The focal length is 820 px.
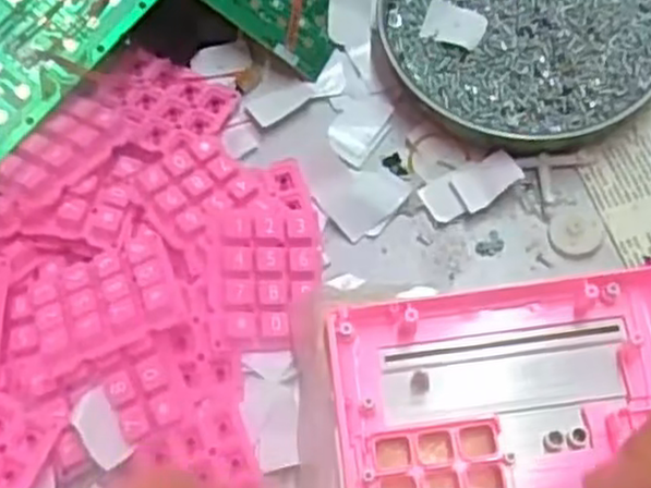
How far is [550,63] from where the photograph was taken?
387 mm

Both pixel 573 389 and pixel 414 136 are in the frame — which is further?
pixel 414 136

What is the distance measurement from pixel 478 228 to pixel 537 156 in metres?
0.043

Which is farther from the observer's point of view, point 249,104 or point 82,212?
point 249,104

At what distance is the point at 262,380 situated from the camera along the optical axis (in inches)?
13.18

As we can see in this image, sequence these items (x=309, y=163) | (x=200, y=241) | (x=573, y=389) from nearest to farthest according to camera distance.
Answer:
(x=573, y=389), (x=200, y=241), (x=309, y=163)

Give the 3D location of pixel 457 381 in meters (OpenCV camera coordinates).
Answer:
(0.050, 0.052, 0.311)

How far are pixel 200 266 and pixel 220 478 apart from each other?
0.086 metres

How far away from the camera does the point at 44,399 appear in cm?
32.3

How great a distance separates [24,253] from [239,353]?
0.102 m

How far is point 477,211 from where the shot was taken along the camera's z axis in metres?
0.365

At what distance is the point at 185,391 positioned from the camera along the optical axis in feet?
1.089

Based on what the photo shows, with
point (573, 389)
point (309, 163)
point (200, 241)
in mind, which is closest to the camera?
point (573, 389)

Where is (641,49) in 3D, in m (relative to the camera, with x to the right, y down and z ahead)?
(0.145, -0.089, 0.373)

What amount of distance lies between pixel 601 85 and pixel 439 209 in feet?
0.313

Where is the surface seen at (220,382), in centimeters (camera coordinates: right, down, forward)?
(-4.2, 5.6, 33.4)

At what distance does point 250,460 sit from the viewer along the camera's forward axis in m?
0.322

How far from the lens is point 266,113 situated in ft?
1.282

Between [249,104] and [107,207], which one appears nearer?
[107,207]

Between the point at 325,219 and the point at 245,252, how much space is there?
47 mm

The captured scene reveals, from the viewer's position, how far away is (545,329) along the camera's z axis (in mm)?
315

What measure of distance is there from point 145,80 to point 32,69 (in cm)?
5.4

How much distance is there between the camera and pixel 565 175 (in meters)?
0.374
